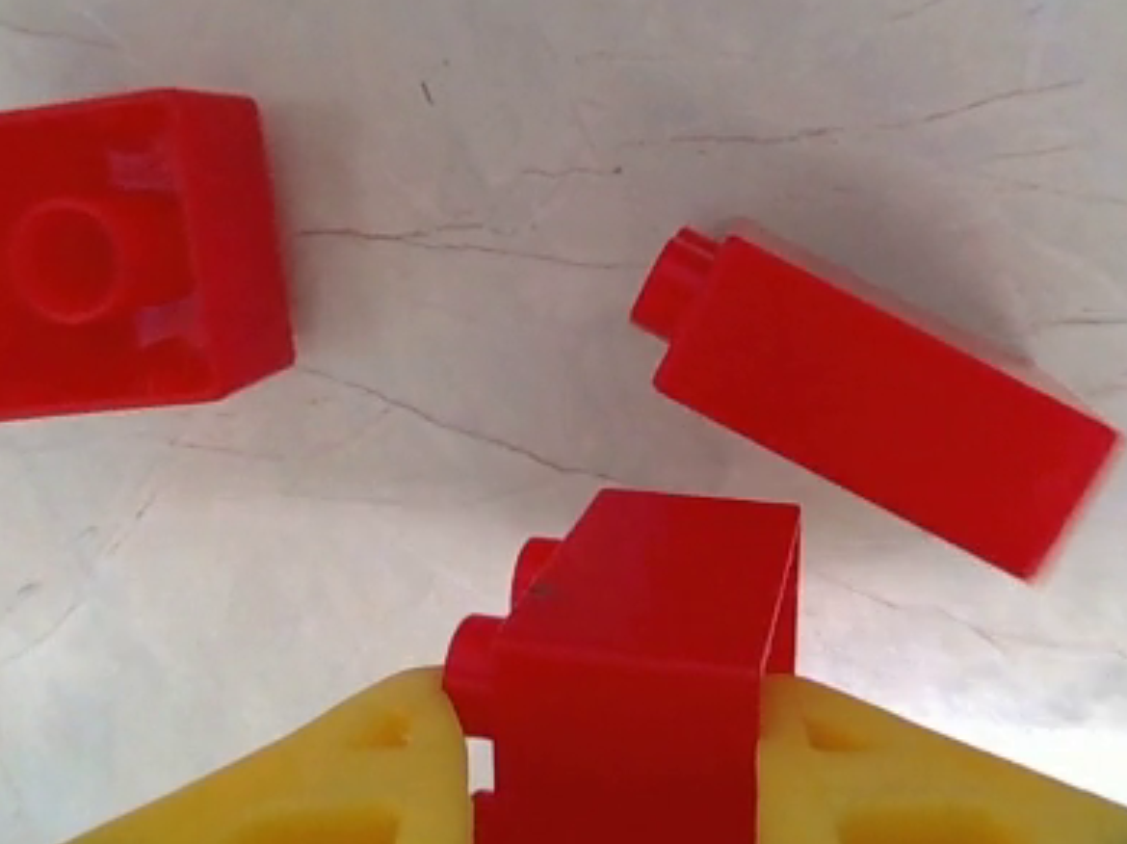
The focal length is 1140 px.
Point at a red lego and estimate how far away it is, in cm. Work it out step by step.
Location: (96, 238)
Edge pixels: (77, 104), (120, 407)
Apparent size = √((120 − 77)² + (407 − 104)²) = 306 px
Physical size ≈ 3.1 cm
Distance from the camera = focal length × physical size ÷ apparent size = 1140 × 3.1 ÷ 306 = 11.5 cm
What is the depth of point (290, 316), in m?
0.137
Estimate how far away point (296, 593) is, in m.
0.142
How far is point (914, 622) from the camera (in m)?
0.132
